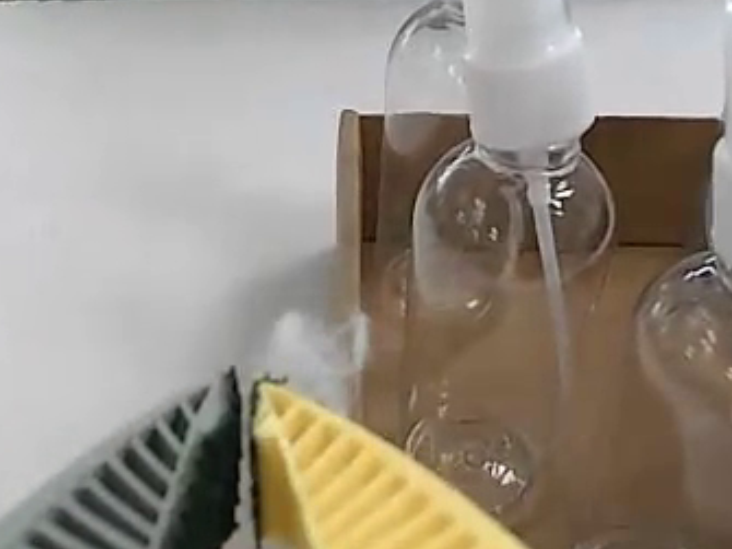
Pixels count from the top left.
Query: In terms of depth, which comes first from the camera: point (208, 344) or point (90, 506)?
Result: Point (90, 506).
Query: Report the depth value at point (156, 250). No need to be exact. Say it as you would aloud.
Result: Thirty-eight centimetres.
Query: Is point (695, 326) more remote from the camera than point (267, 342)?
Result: No.
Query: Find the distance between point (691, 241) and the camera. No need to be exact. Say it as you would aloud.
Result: Thirty-six centimetres.
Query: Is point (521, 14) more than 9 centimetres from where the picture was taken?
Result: Yes.
